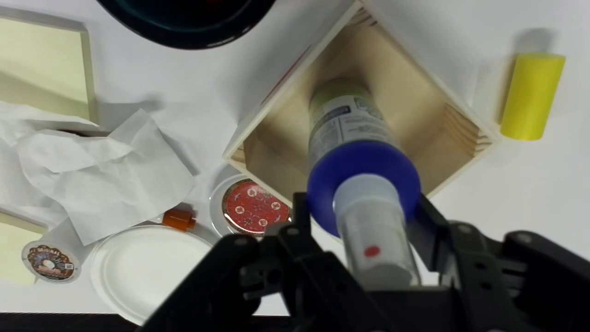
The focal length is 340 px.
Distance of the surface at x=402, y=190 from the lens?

15.3 cm.

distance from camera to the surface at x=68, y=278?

31.0 cm.

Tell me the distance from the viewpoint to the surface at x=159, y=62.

26.6 cm.

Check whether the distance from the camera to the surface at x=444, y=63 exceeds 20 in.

No.

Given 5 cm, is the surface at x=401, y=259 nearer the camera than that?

No.

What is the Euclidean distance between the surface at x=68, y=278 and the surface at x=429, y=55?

36.7 cm.

